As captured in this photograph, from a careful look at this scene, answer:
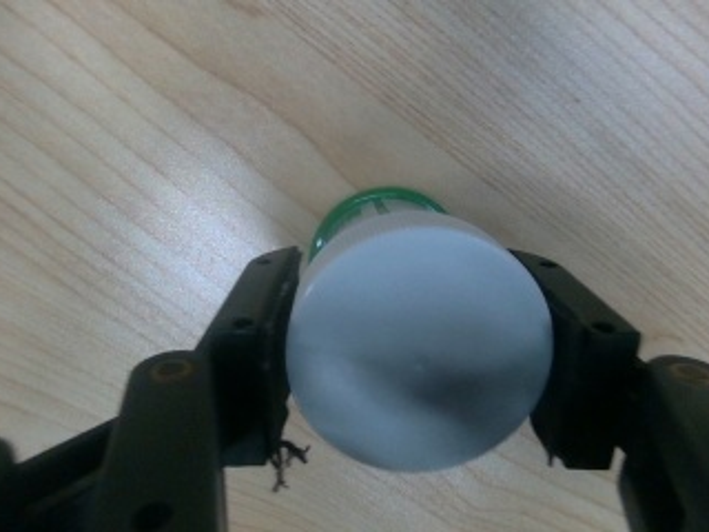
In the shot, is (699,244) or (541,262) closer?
(541,262)

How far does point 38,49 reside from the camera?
0.353 feet

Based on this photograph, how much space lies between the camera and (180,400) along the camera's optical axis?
63 millimetres

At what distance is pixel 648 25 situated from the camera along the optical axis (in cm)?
11.1

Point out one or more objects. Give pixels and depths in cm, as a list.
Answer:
- small bottle (419, 342): 7.6 cm

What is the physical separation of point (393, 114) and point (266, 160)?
0.03m

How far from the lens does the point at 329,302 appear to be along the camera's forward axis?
2.94 inches

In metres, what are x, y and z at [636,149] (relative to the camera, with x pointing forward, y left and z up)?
(0.119, -0.070, 0.029)

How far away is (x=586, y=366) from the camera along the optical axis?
0.07 meters

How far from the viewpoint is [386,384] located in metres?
0.08

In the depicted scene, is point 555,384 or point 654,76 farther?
point 654,76

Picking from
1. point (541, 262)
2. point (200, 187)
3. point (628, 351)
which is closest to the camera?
point (628, 351)

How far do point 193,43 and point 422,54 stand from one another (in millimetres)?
52

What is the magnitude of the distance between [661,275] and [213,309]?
0.390ft

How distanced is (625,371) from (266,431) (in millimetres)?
56

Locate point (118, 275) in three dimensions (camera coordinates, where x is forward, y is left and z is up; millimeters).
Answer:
(122, 60, -3)

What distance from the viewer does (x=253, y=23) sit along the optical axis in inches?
4.25

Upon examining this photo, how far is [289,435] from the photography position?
0.14 metres
